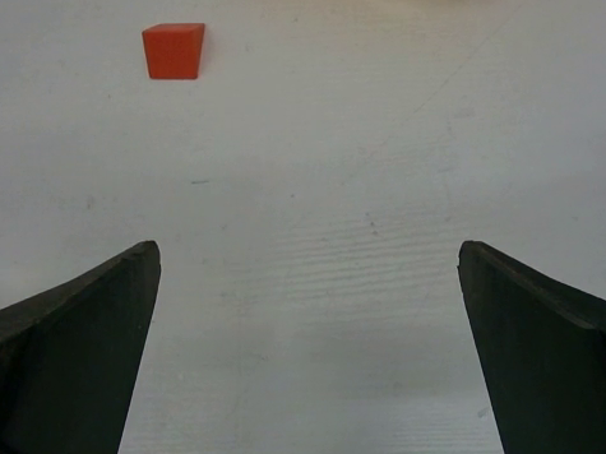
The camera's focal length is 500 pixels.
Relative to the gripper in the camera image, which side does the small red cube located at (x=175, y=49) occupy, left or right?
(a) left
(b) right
(a)
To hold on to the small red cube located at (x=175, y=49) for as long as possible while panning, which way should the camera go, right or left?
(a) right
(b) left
(b)
